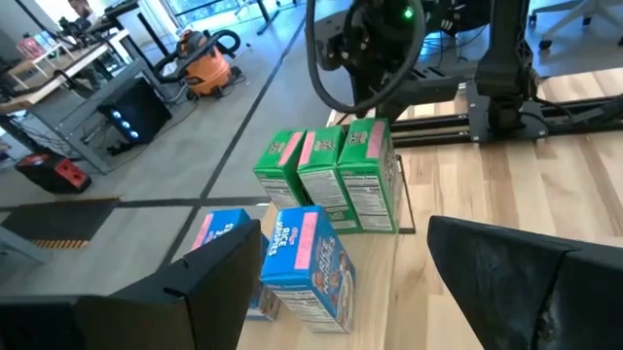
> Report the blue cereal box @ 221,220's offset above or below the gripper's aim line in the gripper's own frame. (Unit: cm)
down: 9.2 cm
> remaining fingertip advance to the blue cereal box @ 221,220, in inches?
about 7.3 in
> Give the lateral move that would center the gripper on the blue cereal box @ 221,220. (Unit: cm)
left: 10.4 cm
